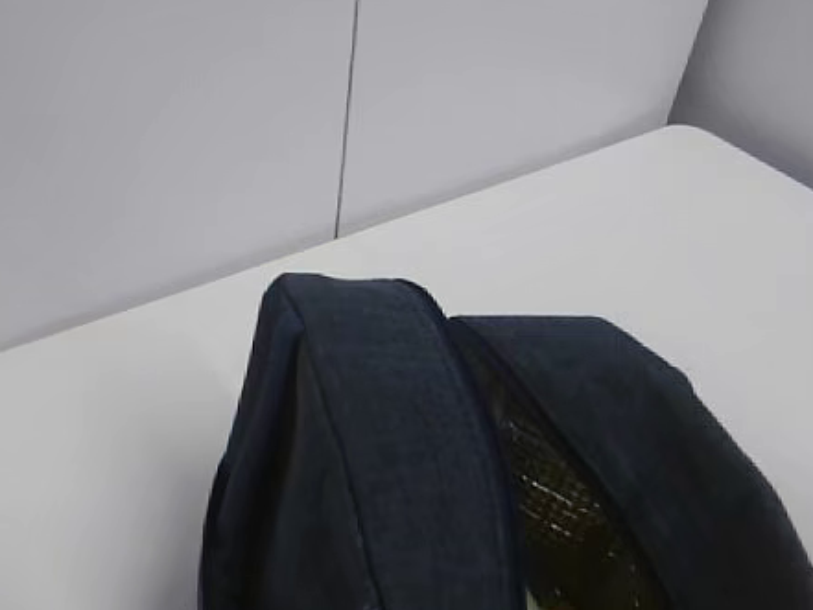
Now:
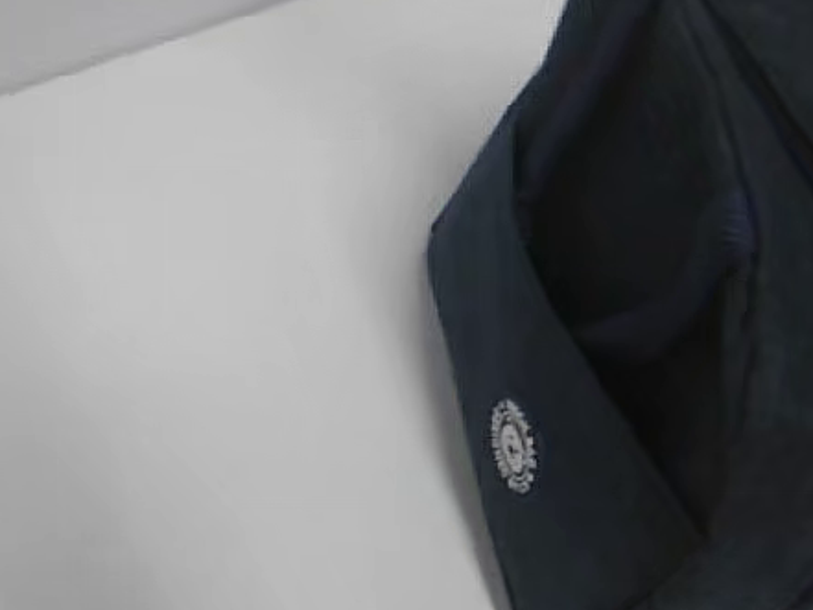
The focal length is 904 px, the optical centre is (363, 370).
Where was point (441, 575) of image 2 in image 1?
out of view
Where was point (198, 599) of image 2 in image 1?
out of view
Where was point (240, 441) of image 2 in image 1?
out of view
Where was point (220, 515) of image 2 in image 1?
out of view
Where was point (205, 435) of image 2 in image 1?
out of view
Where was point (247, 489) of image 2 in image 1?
out of view
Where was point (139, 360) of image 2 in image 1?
out of view
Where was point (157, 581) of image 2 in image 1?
out of view
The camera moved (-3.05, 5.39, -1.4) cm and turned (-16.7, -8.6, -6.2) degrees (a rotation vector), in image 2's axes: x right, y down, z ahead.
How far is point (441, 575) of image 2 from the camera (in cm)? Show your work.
Same point in image 1: out of view, so can't triangulate
Estimated depth ≈ 31.8 cm
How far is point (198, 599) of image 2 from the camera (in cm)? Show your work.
Same point in image 1: out of view, so can't triangulate
Estimated depth ≈ 31.4 cm
